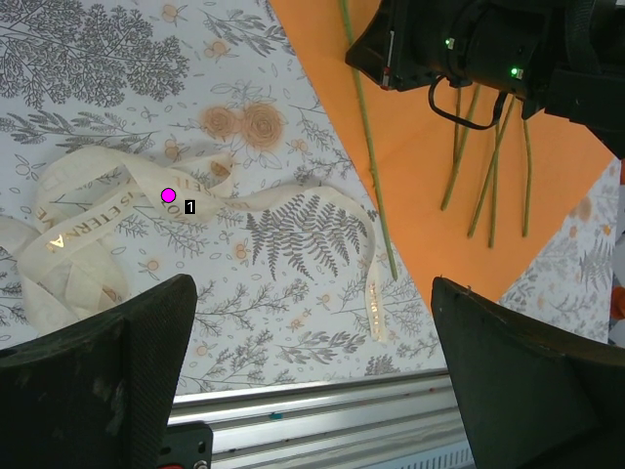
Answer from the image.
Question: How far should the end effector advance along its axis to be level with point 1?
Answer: 13.2 cm

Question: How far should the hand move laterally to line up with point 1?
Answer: 11.2 cm to the left

